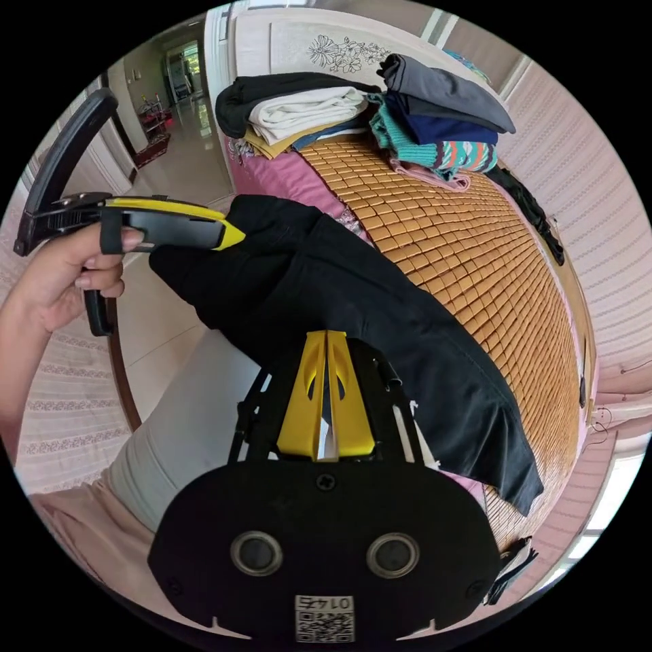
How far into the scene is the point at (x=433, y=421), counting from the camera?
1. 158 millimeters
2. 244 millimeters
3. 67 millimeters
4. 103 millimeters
2. 244 millimeters
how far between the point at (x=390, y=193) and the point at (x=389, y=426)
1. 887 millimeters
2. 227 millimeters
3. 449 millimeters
3. 449 millimeters
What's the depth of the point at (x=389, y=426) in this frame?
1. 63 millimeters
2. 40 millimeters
1. 63 millimeters
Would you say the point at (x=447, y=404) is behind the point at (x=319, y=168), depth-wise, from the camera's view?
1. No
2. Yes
1. No
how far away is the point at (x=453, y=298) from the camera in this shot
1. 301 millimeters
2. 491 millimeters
1. 301 millimeters
